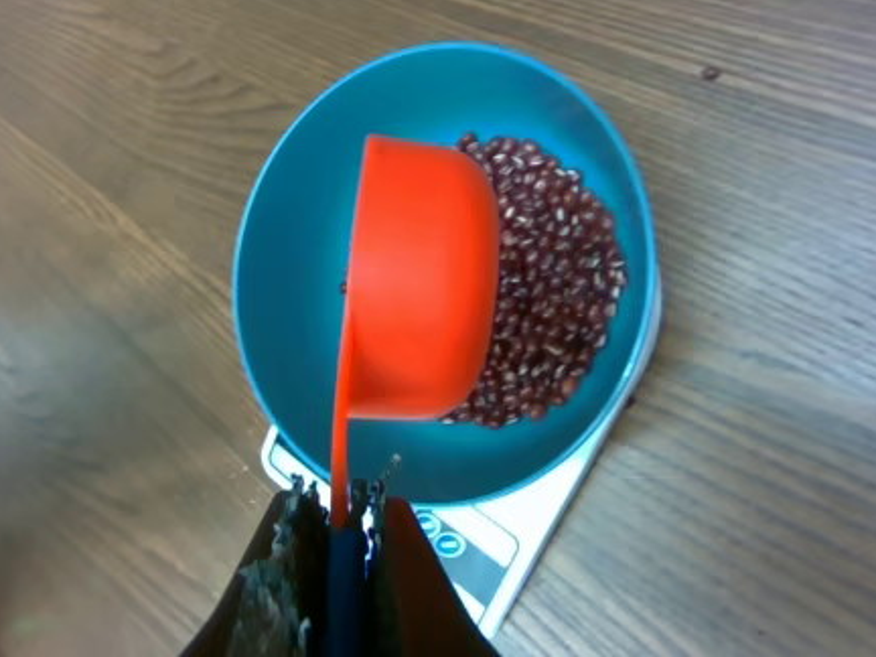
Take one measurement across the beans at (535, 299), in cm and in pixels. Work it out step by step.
True size ≈ 11.0 cm
Edges: (530, 418), (542, 147)
Size in the image = √((542 − 530)² + (418 − 147)²) = 271 px
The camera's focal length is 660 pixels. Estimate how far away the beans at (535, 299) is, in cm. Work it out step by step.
Depth = focal length × true size / size in the image = 660 × 11.0 / 271 = 26.8 cm
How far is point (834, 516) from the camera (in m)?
0.25
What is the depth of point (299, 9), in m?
0.41
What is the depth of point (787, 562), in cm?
25.3
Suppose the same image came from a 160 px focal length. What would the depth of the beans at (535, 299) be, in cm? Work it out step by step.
Depth = focal length × true size / size in the image = 160 × 11.0 / 271 = 6.5 cm
